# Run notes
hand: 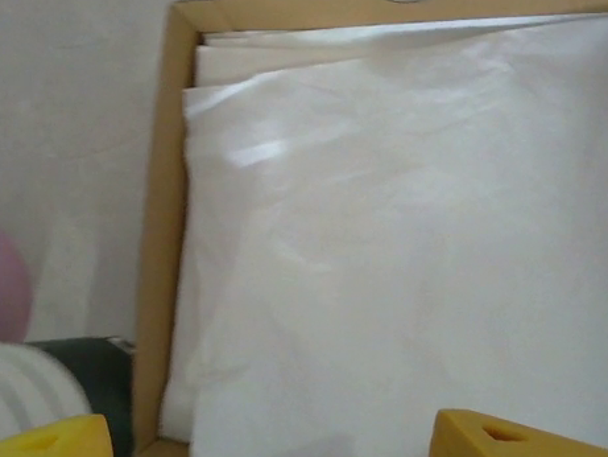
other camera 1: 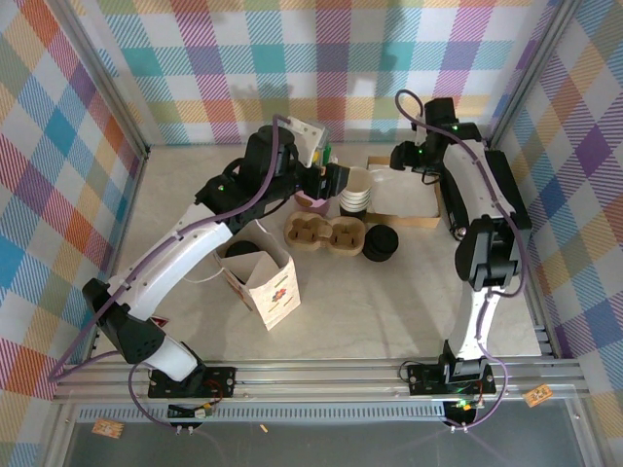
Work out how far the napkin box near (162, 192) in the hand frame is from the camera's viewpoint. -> Approx. 24.1 cm
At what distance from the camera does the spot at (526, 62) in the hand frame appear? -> Approx. 22.6 cm
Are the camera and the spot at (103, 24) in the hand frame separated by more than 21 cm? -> Yes
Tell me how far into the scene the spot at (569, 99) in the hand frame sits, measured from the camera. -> Approx. 22.2 cm
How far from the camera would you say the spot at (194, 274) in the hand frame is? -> Approx. 25.8 cm
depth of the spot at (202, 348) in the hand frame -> Approx. 24.7 cm
